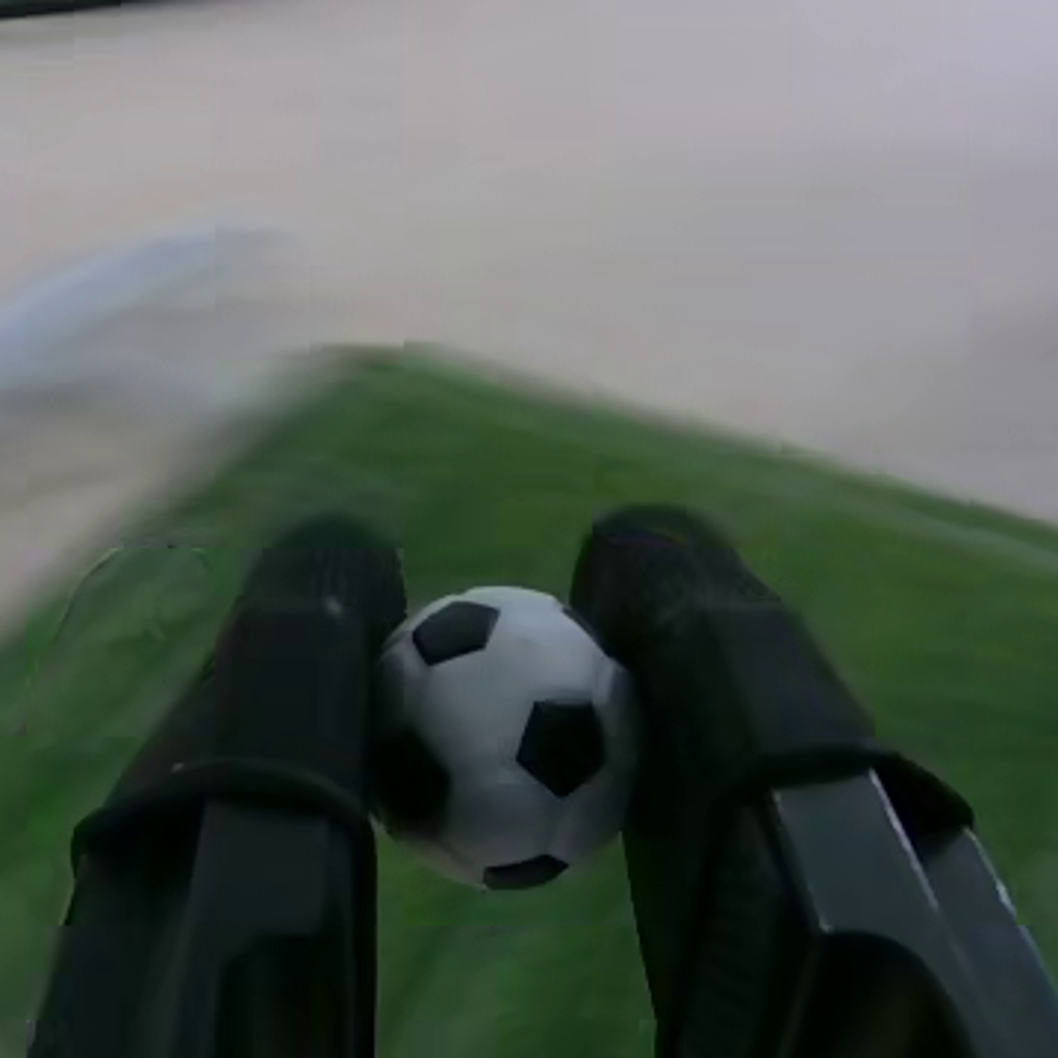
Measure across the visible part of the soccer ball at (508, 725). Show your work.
Real span ≈ 2.1 cm
Endpoints: (502, 889), (514, 588)
Span in pixels = √((514 − 502)² + (889 − 588)²) = 301 px
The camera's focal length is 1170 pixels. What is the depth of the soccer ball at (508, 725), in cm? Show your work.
Depth = focal length × real span ÷ span in pixels = 1170 × 2.1 ÷ 301 = 8.2 cm
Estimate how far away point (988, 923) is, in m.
0.060
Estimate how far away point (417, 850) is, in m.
0.082
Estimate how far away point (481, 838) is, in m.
0.077
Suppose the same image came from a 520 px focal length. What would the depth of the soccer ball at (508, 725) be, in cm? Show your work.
Depth = focal length × real span ÷ span in pixels = 520 × 2.1 ÷ 301 = 3.6 cm
